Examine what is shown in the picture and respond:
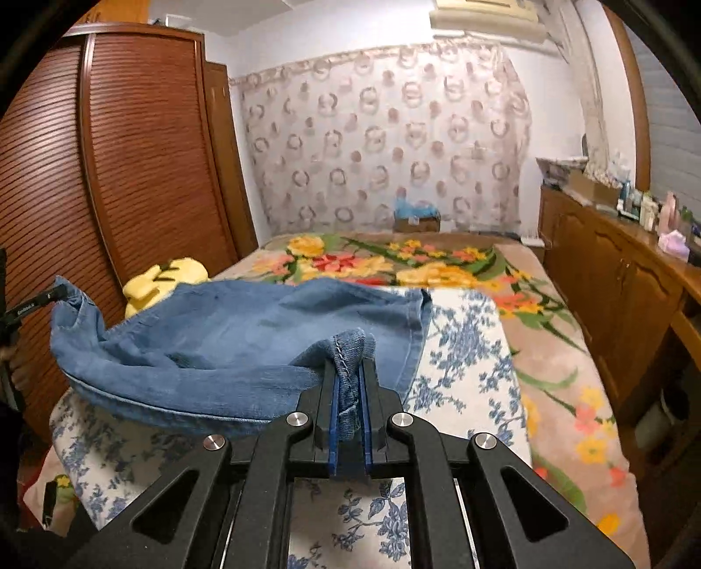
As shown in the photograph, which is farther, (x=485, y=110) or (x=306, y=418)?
(x=485, y=110)

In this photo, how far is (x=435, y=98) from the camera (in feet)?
4.69

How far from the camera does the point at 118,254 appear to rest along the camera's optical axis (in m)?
0.72

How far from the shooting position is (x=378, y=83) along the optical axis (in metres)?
1.47

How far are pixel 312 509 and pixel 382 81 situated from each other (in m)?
2.14

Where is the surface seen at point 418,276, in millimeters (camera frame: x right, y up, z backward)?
(253, 80, -974)

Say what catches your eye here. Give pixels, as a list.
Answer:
- wooden cabinet (614, 272)
- blue-flowered sheet (465, 372)
- pants (228, 342)

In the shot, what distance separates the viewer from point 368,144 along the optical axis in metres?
1.74

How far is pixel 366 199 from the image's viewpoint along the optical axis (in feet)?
6.44

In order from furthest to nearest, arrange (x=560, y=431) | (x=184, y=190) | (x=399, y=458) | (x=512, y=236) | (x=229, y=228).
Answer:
1. (x=512, y=236)
2. (x=229, y=228)
3. (x=184, y=190)
4. (x=560, y=431)
5. (x=399, y=458)

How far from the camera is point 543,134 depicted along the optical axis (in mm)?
1292

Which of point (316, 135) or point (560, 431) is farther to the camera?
point (316, 135)

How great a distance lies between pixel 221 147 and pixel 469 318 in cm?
147.8

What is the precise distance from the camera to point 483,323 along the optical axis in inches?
11.06

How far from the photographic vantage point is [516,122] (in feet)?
4.31

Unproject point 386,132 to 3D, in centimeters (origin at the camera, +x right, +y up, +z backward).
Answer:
(26.8, 117.7, -166.5)

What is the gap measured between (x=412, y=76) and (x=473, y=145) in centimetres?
65.8

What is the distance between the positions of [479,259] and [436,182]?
3.206 feet
